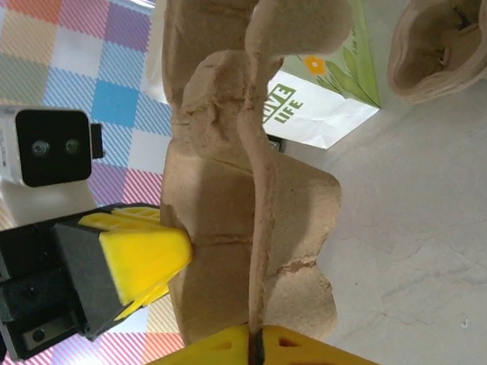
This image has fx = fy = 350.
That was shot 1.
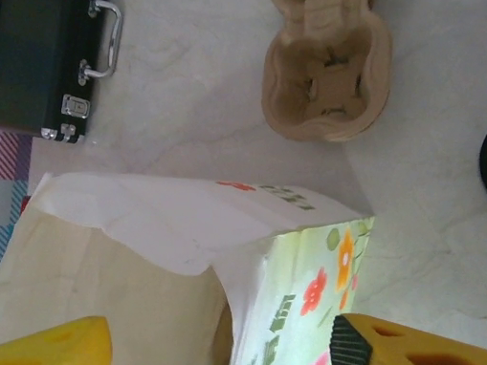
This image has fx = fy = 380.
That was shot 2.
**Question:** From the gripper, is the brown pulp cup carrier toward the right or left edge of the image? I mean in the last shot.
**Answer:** right

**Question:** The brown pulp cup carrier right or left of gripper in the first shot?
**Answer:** right

